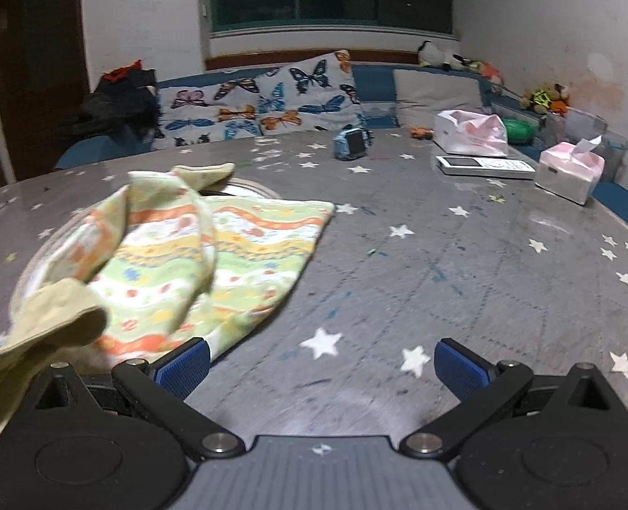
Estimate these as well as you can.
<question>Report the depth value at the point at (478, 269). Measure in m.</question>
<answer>0.272 metres, roughly.</answer>
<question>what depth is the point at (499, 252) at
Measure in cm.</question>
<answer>Around 29.0 centimetres.</answer>
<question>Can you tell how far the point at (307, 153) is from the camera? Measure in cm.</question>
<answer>The camera is 52.1 centimetres from the point at (307, 153).</answer>
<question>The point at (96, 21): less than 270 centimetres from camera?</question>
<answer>yes</answer>
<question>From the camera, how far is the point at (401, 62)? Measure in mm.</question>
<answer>2130 millimetres.</answer>
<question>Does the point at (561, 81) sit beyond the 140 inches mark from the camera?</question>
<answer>no</answer>
